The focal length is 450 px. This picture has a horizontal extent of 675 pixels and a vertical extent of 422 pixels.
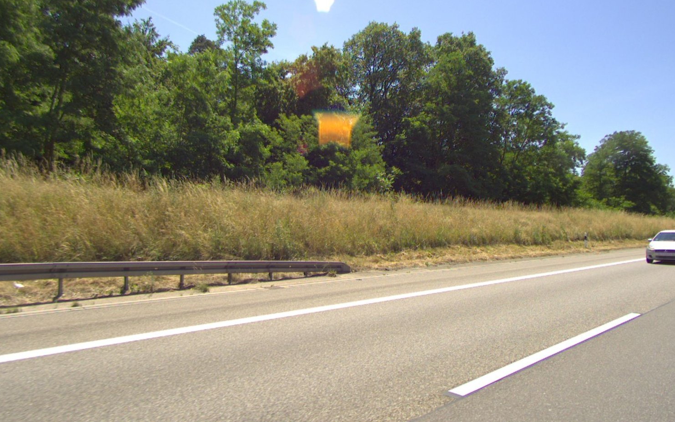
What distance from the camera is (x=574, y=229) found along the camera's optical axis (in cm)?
3405

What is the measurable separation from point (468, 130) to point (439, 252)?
2883cm

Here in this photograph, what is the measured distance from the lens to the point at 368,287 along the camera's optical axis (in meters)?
11.1

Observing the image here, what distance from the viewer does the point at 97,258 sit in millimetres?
10613

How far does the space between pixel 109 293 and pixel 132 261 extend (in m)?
0.80

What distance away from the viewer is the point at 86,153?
71.3ft

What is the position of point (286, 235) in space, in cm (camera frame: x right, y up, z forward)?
(-170, -77, 1475)

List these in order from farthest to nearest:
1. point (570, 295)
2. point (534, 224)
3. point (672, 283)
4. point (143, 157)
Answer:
1. point (534, 224)
2. point (143, 157)
3. point (672, 283)
4. point (570, 295)

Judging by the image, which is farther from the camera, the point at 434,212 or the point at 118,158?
the point at 434,212

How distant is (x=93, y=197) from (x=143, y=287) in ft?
12.1

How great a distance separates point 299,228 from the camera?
52.2ft

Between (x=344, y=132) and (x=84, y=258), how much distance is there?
31128 millimetres

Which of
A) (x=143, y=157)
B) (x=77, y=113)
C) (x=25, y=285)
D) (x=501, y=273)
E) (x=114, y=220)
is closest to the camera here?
(x=25, y=285)

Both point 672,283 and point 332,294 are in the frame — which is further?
point 672,283

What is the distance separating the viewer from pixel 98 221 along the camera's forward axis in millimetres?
10998

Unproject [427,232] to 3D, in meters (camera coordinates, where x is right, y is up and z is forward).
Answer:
(4.07, -0.93, 21.06)

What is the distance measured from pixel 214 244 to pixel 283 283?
2.80 meters

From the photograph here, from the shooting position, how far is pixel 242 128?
24.2 meters

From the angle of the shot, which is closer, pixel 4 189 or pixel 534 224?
pixel 4 189

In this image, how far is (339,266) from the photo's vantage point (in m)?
14.2

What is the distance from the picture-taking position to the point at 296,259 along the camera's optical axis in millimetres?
12888

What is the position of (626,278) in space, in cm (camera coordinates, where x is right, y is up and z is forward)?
(834, -188, 1379)

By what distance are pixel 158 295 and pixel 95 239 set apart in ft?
9.92
